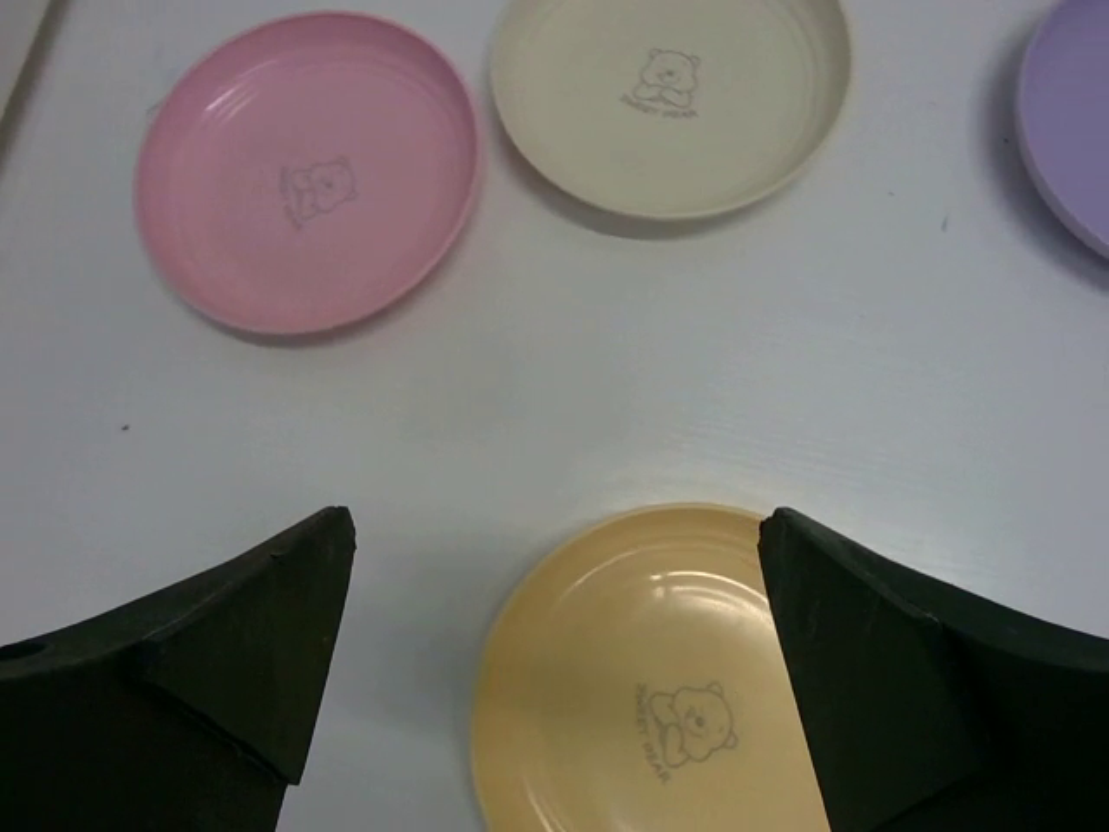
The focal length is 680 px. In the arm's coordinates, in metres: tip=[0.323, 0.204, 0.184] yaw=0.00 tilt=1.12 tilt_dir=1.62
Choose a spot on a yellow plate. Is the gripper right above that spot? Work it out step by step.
Yellow plate: pixel (633, 706)
Spot straight below the gripper: (598, 567)
Error right in the image ≈ 0.015 m
Error up in the image ≈ -0.063 m
Image right, in the arm's axes = (cos(yaw), sin(yaw)) = (cos(0.00), sin(0.00)) = (1.000, 0.000)
Image up, in the arm's axes = (-sin(yaw), cos(yaw)) = (0.000, 1.000)
Move = error right × image right + error up × image up = 0.015 × (1.000, 0.000) + (-0.063) × (0.000, 1.000) = (0.015, -0.063) m
Target = tip + move = (0.323, 0.204) + (0.015, -0.063) = (0.338, 0.141) m
Length of the move = √(0.015² + (-0.063)²) = 0.065 m
Lined up (within 0.02 m)? 0.065 ≥ 0.02, so no
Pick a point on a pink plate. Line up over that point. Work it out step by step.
Pink plate: pixel (309, 172)
Spot straight below the gripper: (598, 567)
Error right in the image ≈ -0.163 m
Error up in the image ≈ 0.229 m
Image right, in the arm's axes = (cos(yaw), sin(yaw)) = (cos(0.00), sin(0.00)) = (1.000, 0.000)
Image up, in the arm's axes = (-sin(yaw), cos(yaw)) = (0.000, 1.000)
Move = error right × image right + error up × image up = -0.163 × (1.000, 0.000) + 0.229 × (0.000, 1.000) = (-0.163, 0.229) m
Target = tip + move = (0.323, 0.204) + (-0.163, 0.229) = (0.160, 0.433) m
Length of the move = √((-0.163)² + 0.229²) = 0.281 m
Lined up before moving (within 0.02 m)? 0.281 ≥ 0.02, so no
